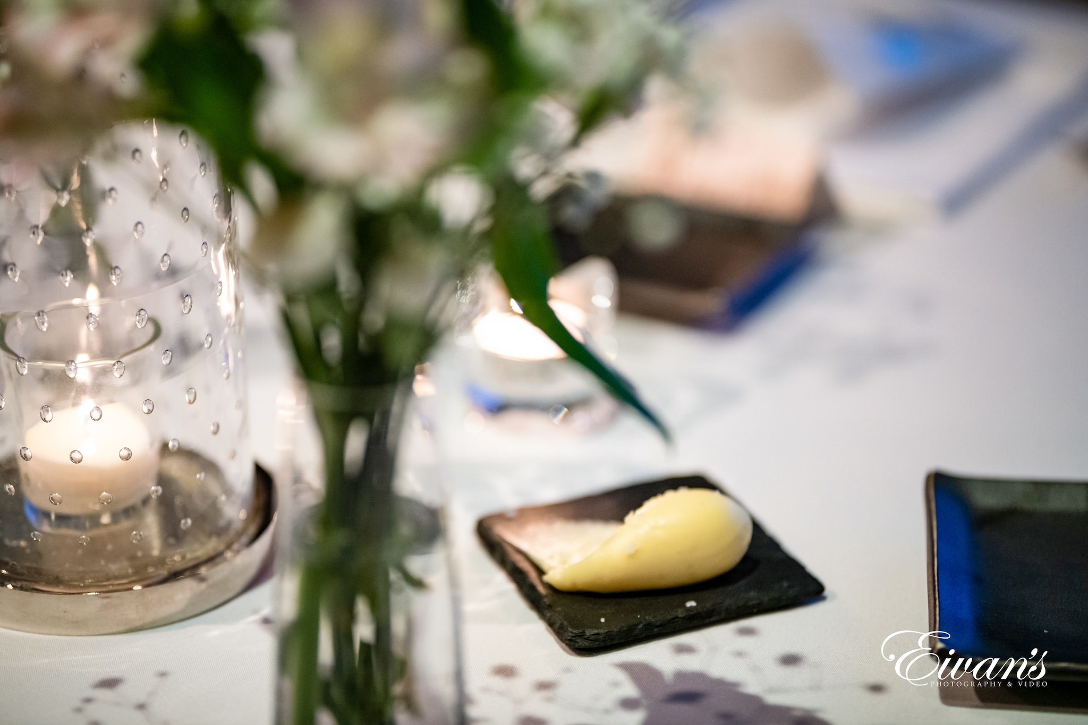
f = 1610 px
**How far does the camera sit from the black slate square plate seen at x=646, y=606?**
About 21.8 inches.

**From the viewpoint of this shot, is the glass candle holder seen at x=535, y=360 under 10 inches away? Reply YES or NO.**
NO.

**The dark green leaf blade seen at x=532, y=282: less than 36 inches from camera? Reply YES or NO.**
YES.

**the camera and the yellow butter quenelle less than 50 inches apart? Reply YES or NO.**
YES.

